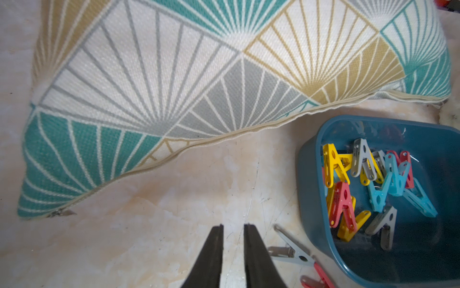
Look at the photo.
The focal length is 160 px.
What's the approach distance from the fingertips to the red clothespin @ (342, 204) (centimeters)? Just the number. 8.8
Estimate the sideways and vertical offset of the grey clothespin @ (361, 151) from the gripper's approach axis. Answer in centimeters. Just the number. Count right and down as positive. [+18.6, +2.7]
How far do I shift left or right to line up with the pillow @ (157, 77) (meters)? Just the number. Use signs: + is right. -0.046
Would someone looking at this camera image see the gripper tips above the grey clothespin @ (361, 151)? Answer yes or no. no
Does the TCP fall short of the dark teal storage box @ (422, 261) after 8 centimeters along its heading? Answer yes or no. no
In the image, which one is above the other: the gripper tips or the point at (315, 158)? the point at (315, 158)
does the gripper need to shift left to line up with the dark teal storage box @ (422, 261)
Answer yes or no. no
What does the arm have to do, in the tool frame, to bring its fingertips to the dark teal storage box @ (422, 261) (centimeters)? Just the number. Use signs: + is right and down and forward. [+24.0, +12.8, +5.4]
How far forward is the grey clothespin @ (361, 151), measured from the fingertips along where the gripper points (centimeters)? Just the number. 13.8
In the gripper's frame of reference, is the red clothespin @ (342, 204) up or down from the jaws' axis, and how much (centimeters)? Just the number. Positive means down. +7.1
